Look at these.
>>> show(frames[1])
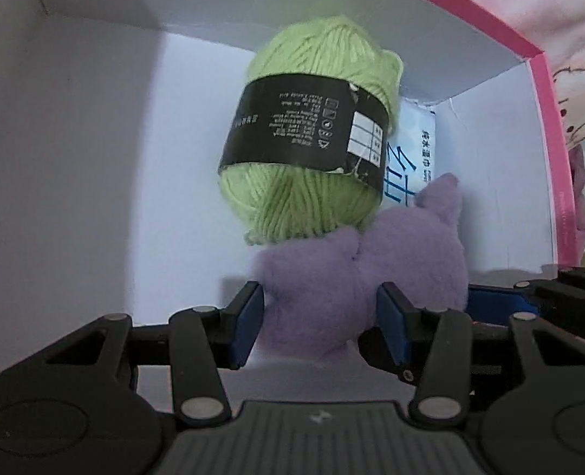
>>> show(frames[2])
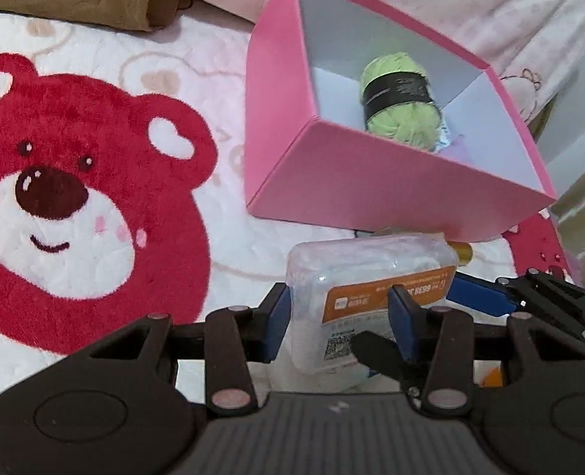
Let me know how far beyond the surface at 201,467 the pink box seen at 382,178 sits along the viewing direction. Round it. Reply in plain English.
0.19m farther.
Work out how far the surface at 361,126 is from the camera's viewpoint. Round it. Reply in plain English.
Looks like 0.37m.
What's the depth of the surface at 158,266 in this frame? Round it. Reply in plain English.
It's 0.22m away.
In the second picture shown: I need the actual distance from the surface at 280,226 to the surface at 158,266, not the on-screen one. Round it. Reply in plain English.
0.10m
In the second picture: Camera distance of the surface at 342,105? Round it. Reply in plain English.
The camera is 0.37m from the surface at 342,105.
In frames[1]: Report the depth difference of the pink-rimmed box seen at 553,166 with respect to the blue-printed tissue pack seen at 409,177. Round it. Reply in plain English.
I'd say -0.06m.
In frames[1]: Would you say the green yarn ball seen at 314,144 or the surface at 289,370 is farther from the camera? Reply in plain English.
My answer is the surface at 289,370.
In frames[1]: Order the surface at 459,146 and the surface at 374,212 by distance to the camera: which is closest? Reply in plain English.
It looks like the surface at 374,212 is nearer.
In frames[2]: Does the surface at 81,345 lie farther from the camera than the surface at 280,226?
no
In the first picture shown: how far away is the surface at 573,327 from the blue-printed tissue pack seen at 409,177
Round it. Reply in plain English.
It comes to 0.14m.
